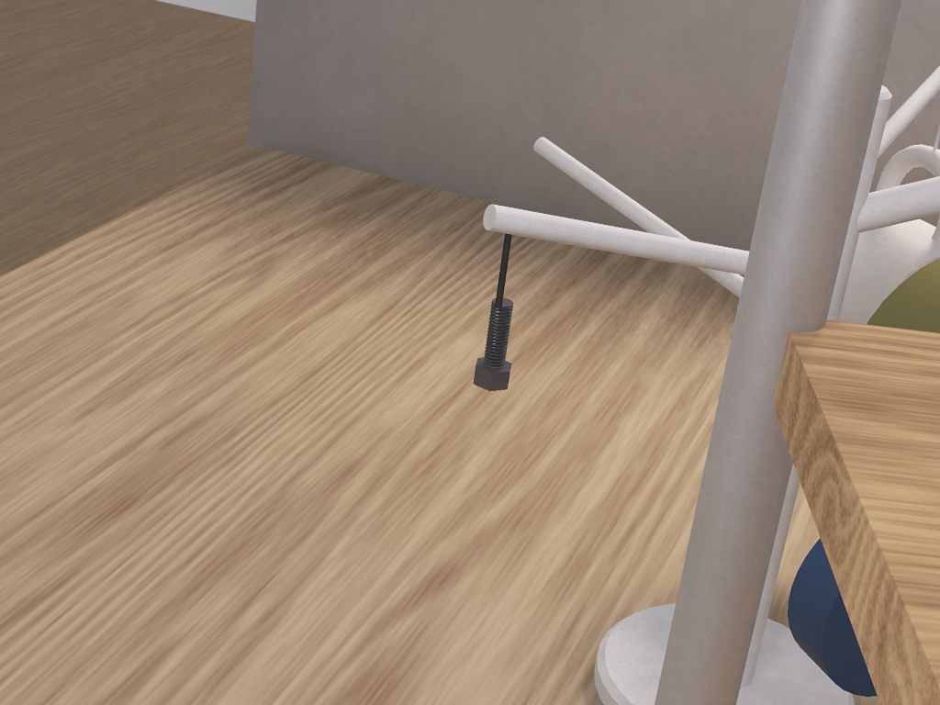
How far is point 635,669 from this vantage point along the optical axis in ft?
2.239

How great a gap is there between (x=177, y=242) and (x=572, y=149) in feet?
1.024

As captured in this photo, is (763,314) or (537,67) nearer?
(763,314)

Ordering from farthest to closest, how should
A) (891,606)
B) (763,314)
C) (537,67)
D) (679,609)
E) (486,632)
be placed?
(537,67)
(486,632)
(679,609)
(763,314)
(891,606)

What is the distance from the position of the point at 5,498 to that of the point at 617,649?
30.3cm

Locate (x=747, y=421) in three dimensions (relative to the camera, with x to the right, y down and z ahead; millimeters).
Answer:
(61, 15, 350)

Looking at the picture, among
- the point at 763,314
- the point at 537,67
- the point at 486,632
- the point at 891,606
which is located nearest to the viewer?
the point at 891,606

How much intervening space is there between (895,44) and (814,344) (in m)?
0.826

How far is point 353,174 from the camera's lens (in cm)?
127.4

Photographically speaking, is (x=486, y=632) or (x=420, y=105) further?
(x=420, y=105)

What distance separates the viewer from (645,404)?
37.60 inches

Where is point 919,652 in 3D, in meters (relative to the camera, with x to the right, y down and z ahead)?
(0.066, 0.044, 0.236)

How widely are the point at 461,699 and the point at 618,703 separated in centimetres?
6.6

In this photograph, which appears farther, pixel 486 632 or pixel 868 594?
pixel 486 632

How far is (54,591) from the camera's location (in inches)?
27.80

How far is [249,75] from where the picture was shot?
463.4cm

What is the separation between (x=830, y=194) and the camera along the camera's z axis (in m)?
0.328

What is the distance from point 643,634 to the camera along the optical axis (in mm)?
707

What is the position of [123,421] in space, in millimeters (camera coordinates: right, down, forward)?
(-185, 37, 855)

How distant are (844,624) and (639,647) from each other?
0.703 ft

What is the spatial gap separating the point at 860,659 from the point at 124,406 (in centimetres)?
48.7

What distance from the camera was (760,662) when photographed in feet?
2.293

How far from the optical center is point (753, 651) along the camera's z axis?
673 mm
